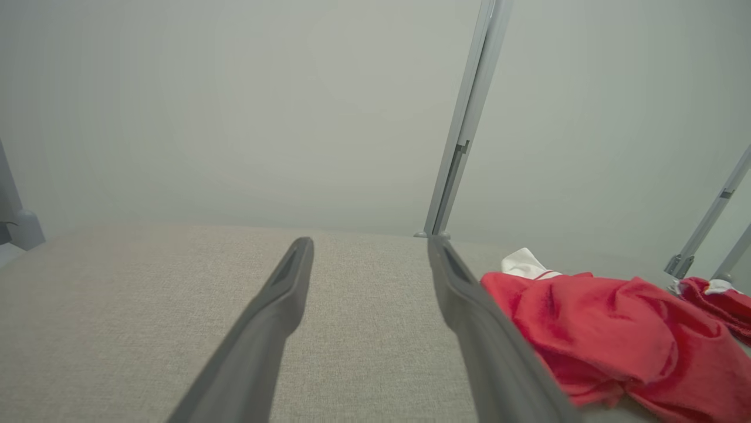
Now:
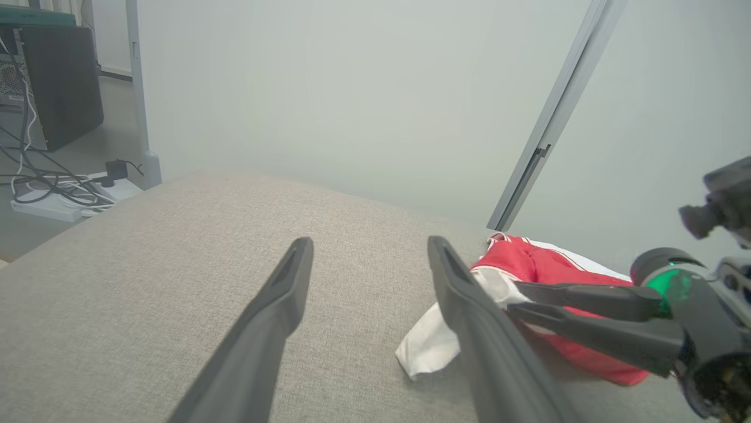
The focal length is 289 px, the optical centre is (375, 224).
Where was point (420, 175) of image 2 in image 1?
[347, 189]
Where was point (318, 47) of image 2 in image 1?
[204, 66]
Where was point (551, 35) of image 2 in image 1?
[450, 32]
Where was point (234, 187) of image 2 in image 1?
[107, 248]
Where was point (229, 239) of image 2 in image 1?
[83, 329]
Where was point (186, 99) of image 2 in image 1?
[56, 142]
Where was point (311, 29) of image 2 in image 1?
[192, 47]
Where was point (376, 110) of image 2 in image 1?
[285, 127]
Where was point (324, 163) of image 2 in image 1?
[238, 191]
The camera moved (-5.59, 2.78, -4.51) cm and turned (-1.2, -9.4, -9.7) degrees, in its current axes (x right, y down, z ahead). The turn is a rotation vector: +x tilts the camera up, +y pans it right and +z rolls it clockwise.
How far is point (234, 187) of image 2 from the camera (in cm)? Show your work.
In image 1: (107, 248)
Lens distortion: too large to triangulate
Depth ≈ 44.2 cm
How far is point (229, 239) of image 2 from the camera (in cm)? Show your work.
In image 1: (83, 329)
Lens distortion: too large to triangulate
Depth ≈ 31.8 cm
